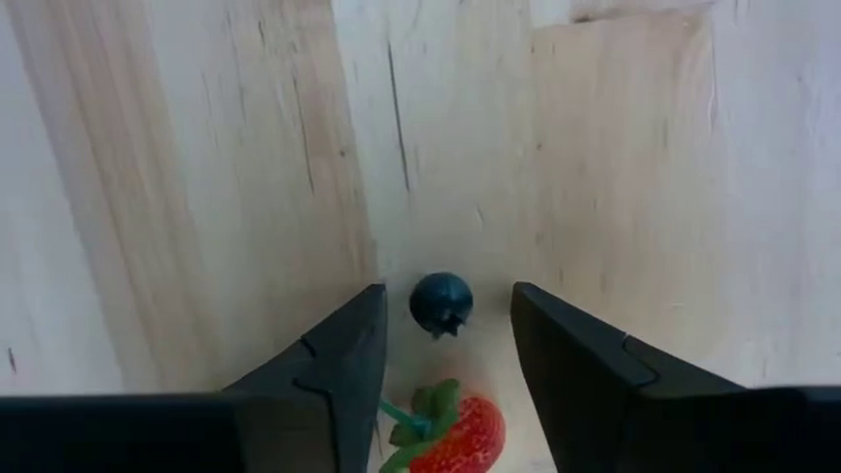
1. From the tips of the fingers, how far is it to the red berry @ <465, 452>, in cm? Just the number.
3.4
